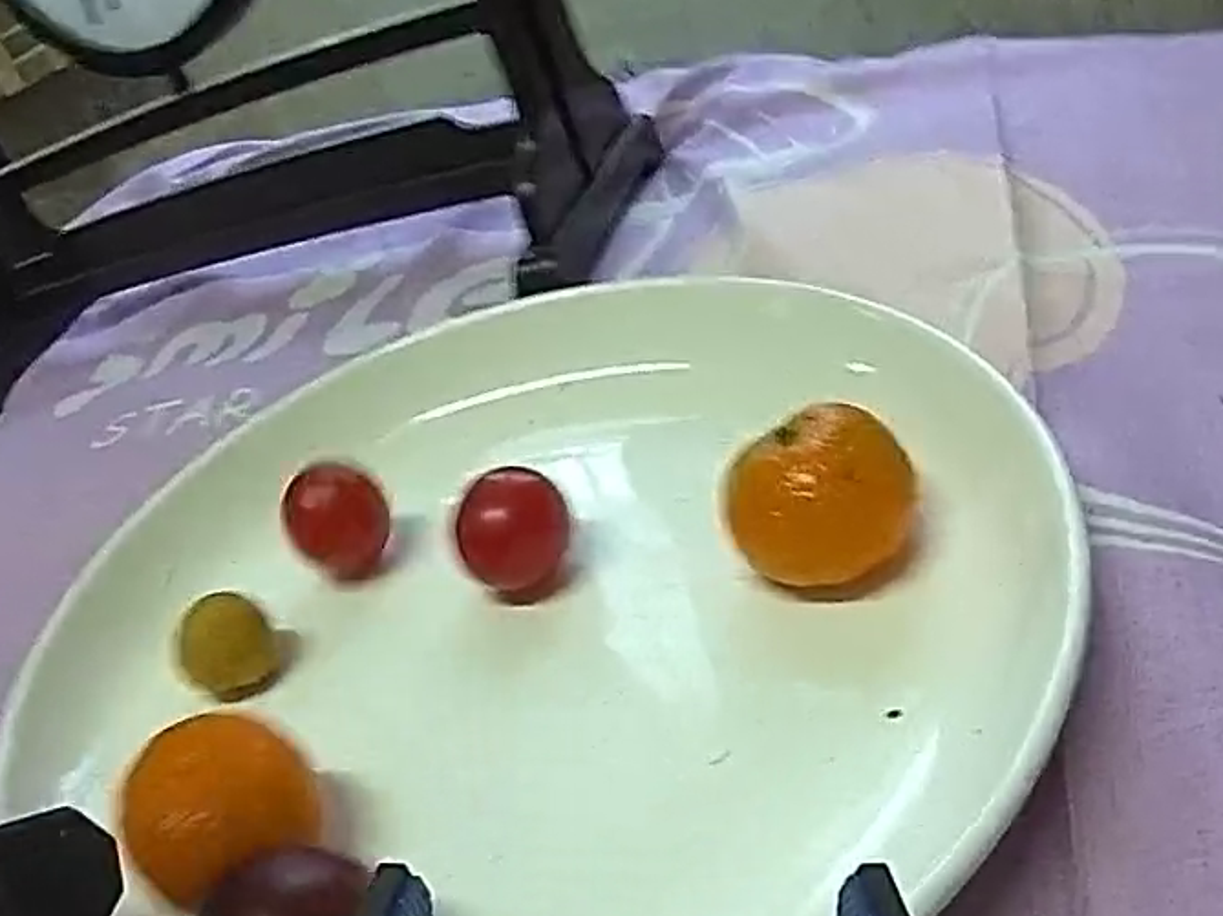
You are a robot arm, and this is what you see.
If a tool sweeps the orange near (818, 498) leftward in the camera image, does the orange near (818, 498) get closer to the red tomato near (514, 523)? yes
If the robot grabbed the red tomato near (514, 523) when it meant to grab the orange near (818, 498), did it err to the right or left? left
